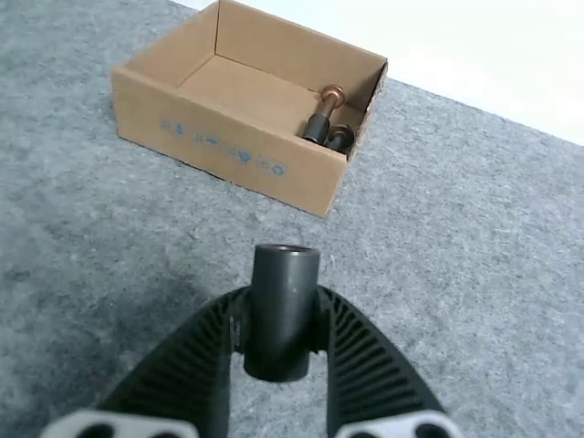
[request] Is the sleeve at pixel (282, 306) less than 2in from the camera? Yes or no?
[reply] No
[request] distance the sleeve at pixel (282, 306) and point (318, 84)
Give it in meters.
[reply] 0.294m
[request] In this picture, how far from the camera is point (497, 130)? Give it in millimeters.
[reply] 408mm
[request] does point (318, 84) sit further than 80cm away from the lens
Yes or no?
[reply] No
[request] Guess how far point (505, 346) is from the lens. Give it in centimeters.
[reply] 23.6cm
